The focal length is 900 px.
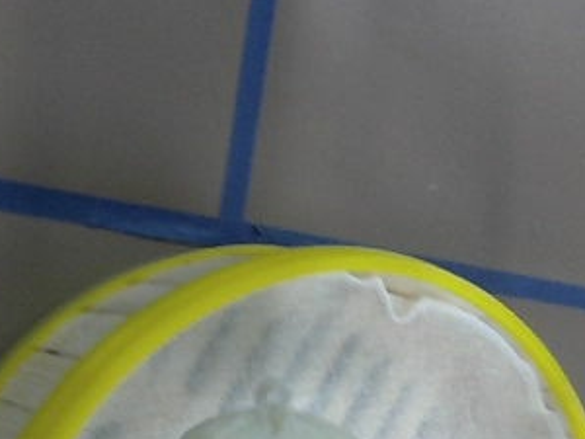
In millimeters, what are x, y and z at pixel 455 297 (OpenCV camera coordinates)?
(50, 24, 285)

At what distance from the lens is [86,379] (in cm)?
21.4

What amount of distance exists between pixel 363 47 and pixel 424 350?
11.8cm

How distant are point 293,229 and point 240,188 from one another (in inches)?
1.02

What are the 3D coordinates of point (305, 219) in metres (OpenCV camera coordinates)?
(0.004, 0.000, 0.327)

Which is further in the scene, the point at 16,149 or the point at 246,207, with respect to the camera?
the point at 246,207

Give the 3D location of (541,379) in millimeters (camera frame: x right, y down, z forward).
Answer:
(80, 52, 302)

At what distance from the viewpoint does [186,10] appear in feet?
1.002

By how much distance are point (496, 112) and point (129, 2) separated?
0.536 feet

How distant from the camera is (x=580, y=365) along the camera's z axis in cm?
39.9

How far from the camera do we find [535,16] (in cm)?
39.7

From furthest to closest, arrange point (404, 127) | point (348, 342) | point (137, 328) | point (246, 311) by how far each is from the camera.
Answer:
point (404, 127) > point (348, 342) > point (246, 311) > point (137, 328)

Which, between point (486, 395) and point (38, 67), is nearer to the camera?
point (38, 67)

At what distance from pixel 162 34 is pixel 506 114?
156mm

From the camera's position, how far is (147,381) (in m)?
0.252

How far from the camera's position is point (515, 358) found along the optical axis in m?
0.301

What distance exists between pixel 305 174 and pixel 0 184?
0.364 ft

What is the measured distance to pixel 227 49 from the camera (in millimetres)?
313

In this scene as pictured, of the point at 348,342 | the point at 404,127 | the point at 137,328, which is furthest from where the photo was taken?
the point at 404,127

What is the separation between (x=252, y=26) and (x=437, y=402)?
0.473ft

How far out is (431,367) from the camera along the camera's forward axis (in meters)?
0.304

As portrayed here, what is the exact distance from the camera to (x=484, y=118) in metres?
0.377

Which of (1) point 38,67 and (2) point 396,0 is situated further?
(2) point 396,0
